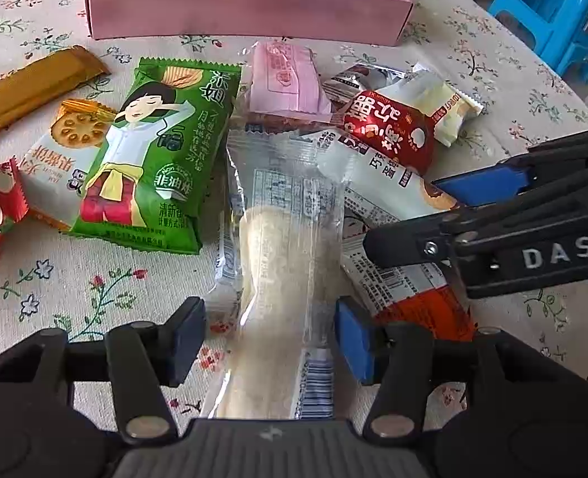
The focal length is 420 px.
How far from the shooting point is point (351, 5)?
28.0 cm

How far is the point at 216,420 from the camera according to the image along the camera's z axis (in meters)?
0.06

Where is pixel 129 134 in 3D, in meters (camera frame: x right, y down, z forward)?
(-0.067, -0.042, 0.156)

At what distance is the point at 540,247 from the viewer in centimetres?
10.2

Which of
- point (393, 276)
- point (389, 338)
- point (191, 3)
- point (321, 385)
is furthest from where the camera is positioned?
point (191, 3)

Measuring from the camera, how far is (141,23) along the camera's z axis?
248 millimetres

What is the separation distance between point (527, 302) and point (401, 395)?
0.17 metres

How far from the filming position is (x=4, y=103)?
0.19 meters

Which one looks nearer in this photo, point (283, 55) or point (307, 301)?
point (307, 301)

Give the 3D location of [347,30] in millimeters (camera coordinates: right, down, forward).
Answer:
(45, -164, 299)

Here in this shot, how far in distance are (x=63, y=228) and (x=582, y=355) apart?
0.28 meters

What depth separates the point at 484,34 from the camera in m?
0.39

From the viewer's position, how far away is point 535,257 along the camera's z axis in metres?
0.10

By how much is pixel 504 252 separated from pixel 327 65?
0.22 metres

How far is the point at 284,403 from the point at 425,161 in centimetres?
15.7

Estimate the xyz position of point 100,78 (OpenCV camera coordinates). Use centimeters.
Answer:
(-12.1, -10.0, 22.6)

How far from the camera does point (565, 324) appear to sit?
8.00 inches

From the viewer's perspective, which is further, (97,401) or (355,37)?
(355,37)

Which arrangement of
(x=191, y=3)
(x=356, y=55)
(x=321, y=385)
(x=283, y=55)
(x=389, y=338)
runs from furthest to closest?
(x=356, y=55) → (x=191, y=3) → (x=283, y=55) → (x=321, y=385) → (x=389, y=338)

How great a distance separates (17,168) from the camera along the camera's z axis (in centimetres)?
16.6

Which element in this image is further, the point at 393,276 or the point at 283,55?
the point at 283,55

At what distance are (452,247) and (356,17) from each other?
0.789 ft
